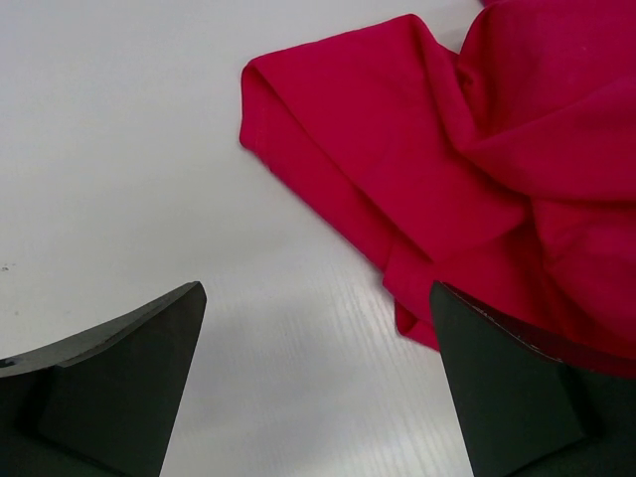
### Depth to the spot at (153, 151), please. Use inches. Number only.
11.2

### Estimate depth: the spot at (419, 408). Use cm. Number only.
25.0

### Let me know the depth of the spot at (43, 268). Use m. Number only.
0.264

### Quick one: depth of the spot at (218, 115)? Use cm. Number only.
29.1

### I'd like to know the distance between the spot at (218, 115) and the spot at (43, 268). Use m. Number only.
0.162

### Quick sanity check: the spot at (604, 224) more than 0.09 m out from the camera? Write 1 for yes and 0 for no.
1

